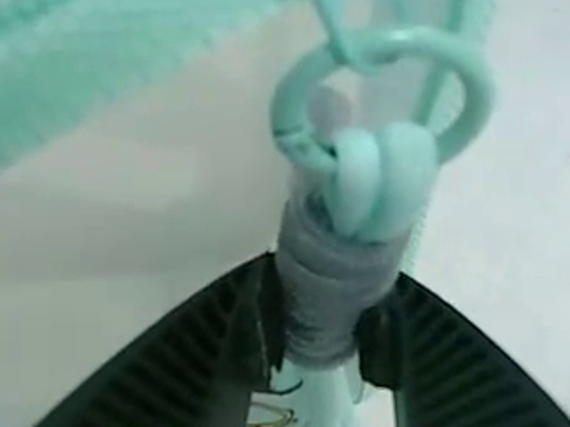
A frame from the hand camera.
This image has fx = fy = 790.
> Does pixel 44,196 appear deeper in the image than pixel 275,270? Answer yes or no.
yes
> Can you measure pixel 74,417 to pixel 420,326? A rough figure will do. Spell it out.
five centimetres
> Could you tell me how far apart pixel 275,270 and pixel 14,270 really are? A rough figure will do. Spell it out.
twenty-one centimetres
> Estimate the camera's range to pixel 74,417. A rough figure will do. Spell it out.
ten centimetres
> Is pixel 457,415 farther from the camera than pixel 142,216? Answer yes or no.
no
> How far is pixel 14,270 from where the picture was taken? A rough figure will do. Spell it out.
thirty-two centimetres
> What is the direct line distance between pixel 457,415 and pixel 44,196? A rough figure will do. Spell it out.
twenty-six centimetres
